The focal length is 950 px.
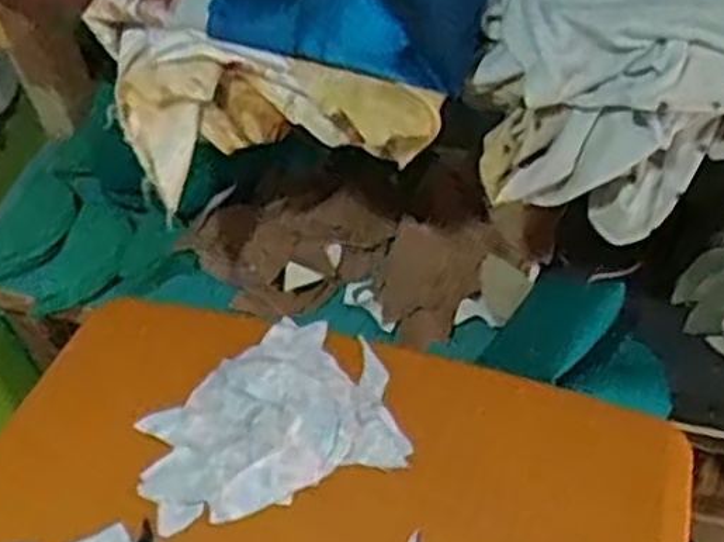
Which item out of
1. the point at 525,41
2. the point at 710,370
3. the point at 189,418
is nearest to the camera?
the point at 525,41

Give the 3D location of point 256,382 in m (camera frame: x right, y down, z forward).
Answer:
(-0.075, 0.081, 0.699)

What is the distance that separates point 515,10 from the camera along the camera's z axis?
23.93 inches

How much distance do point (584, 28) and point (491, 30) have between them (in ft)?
0.24

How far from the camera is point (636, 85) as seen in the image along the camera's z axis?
1.891ft

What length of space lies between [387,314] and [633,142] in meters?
0.33

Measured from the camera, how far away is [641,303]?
795 mm

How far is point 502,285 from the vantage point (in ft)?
2.74

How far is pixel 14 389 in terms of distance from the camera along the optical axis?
1063mm

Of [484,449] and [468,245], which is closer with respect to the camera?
[484,449]

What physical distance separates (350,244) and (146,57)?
0.937 feet

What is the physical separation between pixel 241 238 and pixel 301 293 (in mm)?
80

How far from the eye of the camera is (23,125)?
3.439 feet

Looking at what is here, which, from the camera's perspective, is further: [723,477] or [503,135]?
[723,477]

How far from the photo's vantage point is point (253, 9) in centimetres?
63.7

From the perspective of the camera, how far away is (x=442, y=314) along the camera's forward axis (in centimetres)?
85.5

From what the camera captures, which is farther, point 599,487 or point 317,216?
point 317,216

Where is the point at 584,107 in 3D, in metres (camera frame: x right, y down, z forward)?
(0.143, -0.105, 0.607)

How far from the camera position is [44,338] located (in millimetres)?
1047

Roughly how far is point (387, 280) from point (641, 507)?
31.2cm

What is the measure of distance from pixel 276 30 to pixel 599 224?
0.26 meters

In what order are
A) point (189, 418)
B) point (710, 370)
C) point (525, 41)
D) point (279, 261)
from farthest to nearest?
point (279, 261), point (710, 370), point (189, 418), point (525, 41)

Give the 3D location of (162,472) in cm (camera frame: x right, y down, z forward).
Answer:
(-13.5, 13.7, 66.4)
